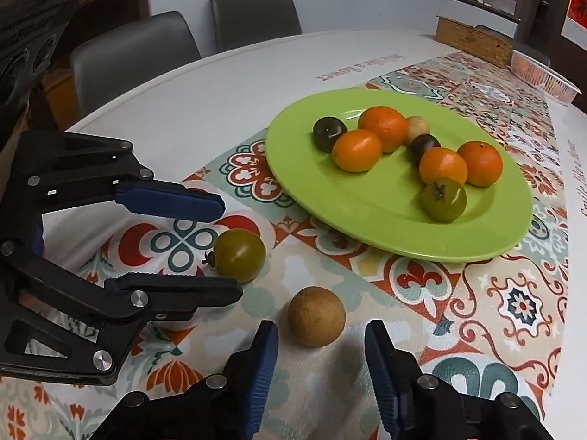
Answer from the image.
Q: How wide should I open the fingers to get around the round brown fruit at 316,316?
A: 2.5 centimeters
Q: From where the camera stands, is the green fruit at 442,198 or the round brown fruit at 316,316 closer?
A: The round brown fruit
